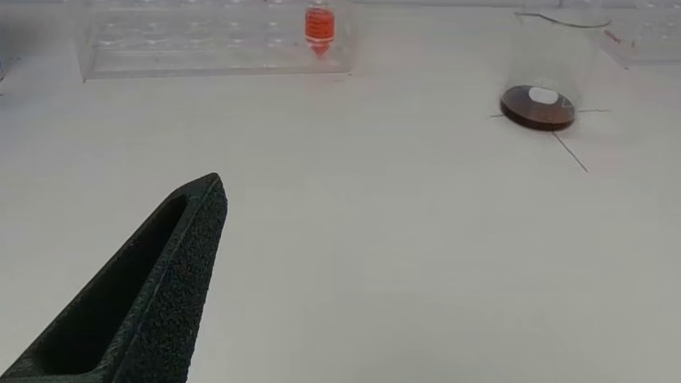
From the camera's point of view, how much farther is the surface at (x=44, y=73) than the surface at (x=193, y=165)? around 9.6 cm
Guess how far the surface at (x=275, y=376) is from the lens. around 32.6 cm
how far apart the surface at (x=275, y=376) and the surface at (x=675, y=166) around 40.0 cm
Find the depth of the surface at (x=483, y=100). around 57.6 cm
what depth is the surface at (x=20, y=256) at around 38.7 cm
